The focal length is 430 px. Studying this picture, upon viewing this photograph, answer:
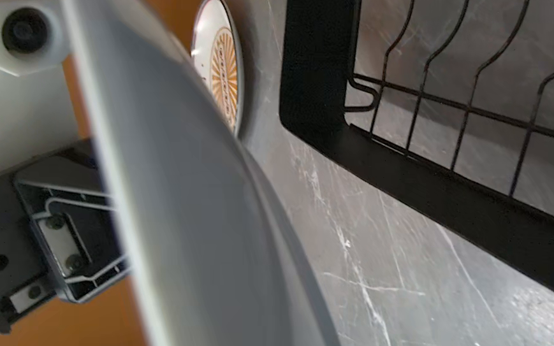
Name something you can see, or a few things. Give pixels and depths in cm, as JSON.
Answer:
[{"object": "sunburst plate", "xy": [220, 60], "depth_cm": 60.0}]

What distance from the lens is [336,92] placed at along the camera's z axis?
289mm

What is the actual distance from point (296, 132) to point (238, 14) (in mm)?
316

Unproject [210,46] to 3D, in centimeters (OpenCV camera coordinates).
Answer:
(-8.7, -16.4, 62.0)

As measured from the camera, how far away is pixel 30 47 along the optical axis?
0.702 ft

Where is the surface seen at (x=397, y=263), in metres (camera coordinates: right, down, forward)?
(0.087, 0.060, 0.298)

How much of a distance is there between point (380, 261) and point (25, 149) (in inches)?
8.97

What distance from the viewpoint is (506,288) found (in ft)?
0.708

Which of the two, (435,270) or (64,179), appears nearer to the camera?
(64,179)

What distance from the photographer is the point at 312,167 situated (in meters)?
0.403

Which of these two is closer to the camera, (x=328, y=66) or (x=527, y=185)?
(x=527, y=185)

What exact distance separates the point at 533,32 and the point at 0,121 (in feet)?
0.814

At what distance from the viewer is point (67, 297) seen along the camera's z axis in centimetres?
22.9

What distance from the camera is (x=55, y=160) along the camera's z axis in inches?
8.69

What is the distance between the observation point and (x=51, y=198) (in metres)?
0.214

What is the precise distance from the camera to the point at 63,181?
211 mm

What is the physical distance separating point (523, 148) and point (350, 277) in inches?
7.71

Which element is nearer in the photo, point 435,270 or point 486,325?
point 486,325
